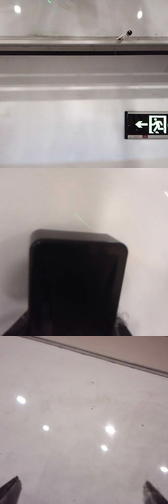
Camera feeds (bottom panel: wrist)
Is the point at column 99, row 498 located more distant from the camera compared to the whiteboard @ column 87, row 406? no
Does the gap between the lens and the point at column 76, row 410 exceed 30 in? no
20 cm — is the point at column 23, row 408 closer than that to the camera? no
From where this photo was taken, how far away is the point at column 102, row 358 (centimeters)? 43.1 cm
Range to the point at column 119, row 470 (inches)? 13.2 in
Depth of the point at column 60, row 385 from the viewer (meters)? 0.408 m
